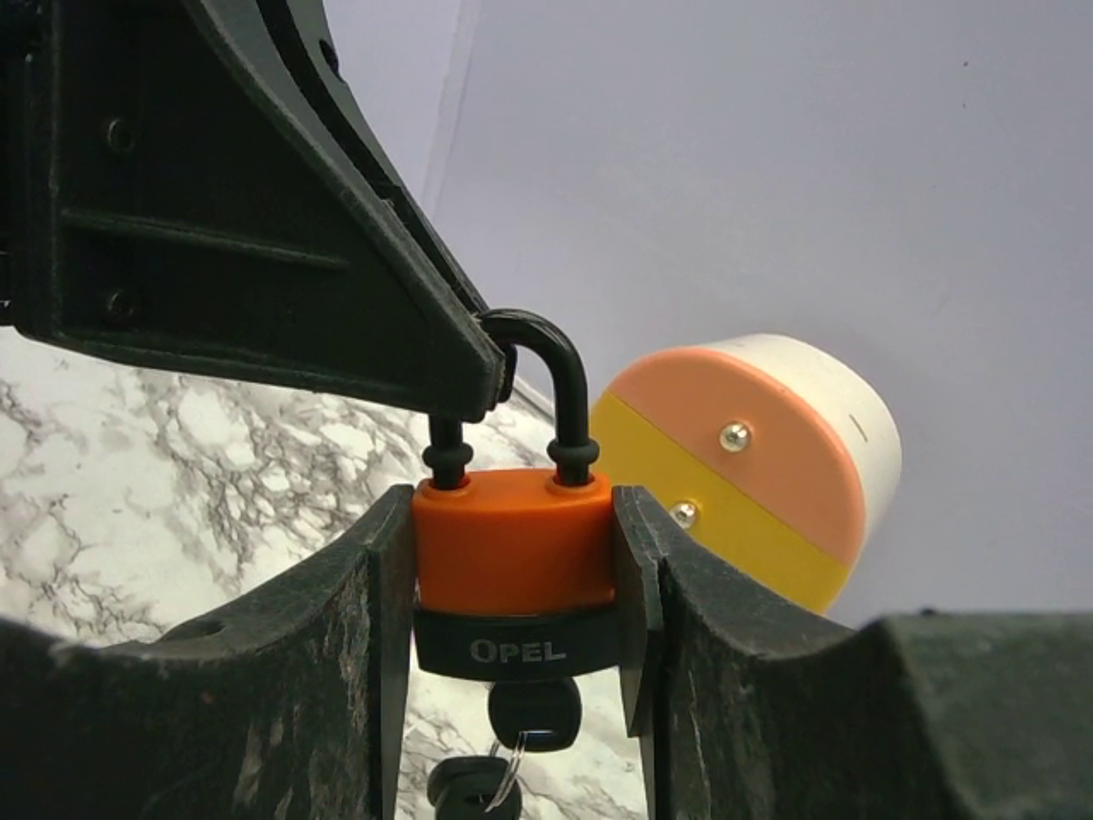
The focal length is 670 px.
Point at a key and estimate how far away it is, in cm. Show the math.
Pixel: (535, 708)
Edge pixels: (489, 719), (581, 714)
Apparent size = √((581 - 489)² + (719 - 714)²) = 92 px
Physical size ≈ 2.0 cm
Distance from the camera = focal length · physical size / apparent size = 670 · 2.0 / 92 = 14.6 cm
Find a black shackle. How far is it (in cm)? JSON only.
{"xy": [555, 366], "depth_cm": 13.2}
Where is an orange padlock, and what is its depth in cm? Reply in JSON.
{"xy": [513, 542], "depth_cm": 13.4}
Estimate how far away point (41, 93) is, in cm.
10.8
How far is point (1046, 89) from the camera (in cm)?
51.6
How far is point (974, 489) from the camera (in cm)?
59.6
